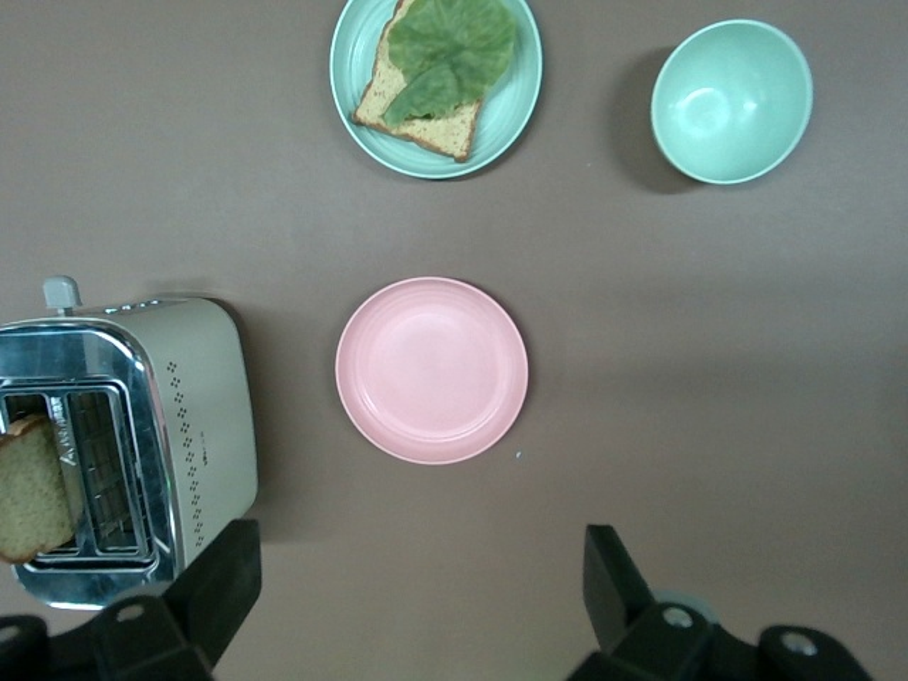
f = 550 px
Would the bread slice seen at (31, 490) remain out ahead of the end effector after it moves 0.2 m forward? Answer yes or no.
yes
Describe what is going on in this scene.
A toaster with a slice of bread in one slot sits on the left of a grey-brown surface, near an empty pink plate. Farther back are a mint-coloured plate with bread topped by a green leaf, and an empty mint-coloured bowl. Dark gripper parts reach in from the bottom corners.
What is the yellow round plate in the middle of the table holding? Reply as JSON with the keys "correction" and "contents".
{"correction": "The round plate in the middle is pink, not yellow.", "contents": "nothing"}
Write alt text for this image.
Overhead view of a toaster, plates, a bowl and bread on a plain table, with dark gripper parts at the bottom edge.
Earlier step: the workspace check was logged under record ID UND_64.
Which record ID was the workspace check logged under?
UND_64
